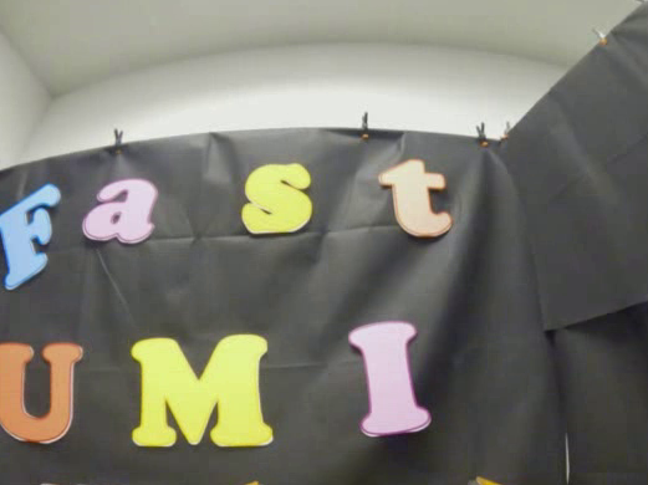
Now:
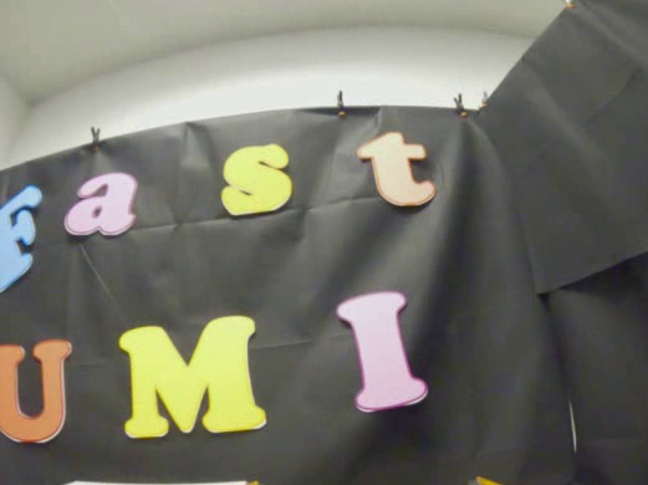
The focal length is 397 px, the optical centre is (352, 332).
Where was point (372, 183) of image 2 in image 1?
[391, 211]
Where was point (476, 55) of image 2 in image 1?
[505, 81]
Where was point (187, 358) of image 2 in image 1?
[198, 372]
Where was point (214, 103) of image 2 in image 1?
[240, 113]
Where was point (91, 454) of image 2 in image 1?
[96, 459]
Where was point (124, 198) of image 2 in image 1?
[144, 206]
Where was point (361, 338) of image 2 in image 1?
[370, 365]
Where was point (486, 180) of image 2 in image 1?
[503, 214]
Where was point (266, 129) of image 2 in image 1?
[290, 147]
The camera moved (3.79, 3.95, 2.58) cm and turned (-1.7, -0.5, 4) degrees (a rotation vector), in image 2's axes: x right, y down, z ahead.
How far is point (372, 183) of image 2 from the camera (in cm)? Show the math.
Same point in image 1: (391, 211)
Lens distortion: too large to triangulate
Estimated depth: about 103.1 cm
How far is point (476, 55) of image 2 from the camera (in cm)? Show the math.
Same point in image 1: (505, 81)
Lens distortion: too large to triangulate
Estimated depth: about 126.5 cm
